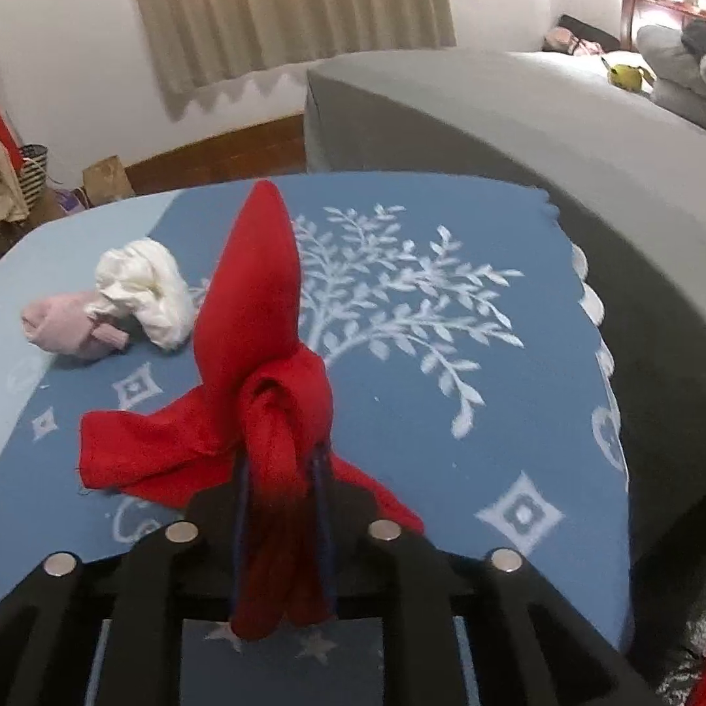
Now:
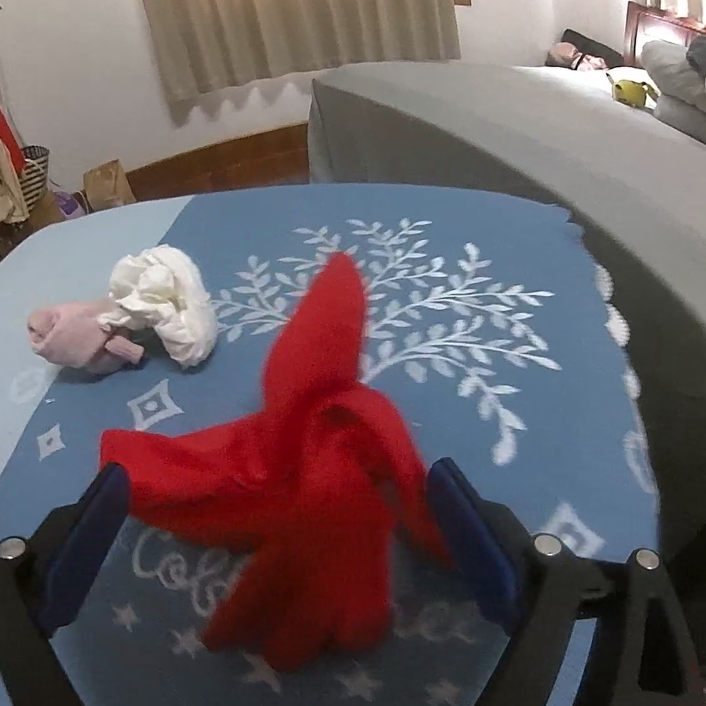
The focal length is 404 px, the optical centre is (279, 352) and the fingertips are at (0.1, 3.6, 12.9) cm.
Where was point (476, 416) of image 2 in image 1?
[436, 391]
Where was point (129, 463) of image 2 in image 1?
[105, 441]
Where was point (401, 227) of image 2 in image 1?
[375, 212]
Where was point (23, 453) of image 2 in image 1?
[18, 437]
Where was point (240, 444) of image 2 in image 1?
[194, 417]
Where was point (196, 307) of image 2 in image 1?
[173, 294]
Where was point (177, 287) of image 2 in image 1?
[155, 276]
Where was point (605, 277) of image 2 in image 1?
[581, 257]
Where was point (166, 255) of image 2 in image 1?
[145, 247]
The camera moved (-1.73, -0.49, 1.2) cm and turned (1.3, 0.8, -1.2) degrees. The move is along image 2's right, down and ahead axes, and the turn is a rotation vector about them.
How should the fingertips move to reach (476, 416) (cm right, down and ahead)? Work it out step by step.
In image 1: (436, 391)
Lens distortion: too large to triangulate
Depth ~ 15.2 cm
Right of the camera ~ 8.2 cm
Down from the camera ~ 2.7 cm
Offset = (right, down, depth) - fingertips = (8.2, 2.7, 15.2) - (0.1, 3.6, 12.9) = (8.1, -0.9, 2.3) cm
Between the fingers? no
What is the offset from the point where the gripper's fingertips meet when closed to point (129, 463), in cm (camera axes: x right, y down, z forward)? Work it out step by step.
In image 1: (105, 441)
Lens distortion: too large to triangulate
Depth ~ 13.8 cm
Right of the camera ~ -5.6 cm
Down from the camera ~ 4.1 cm
Offset = (right, down, depth) - fingertips = (-5.6, 4.1, 13.8) - (0.1, 3.6, 12.9) = (-5.7, 0.5, 0.9) cm
Between the fingers? no
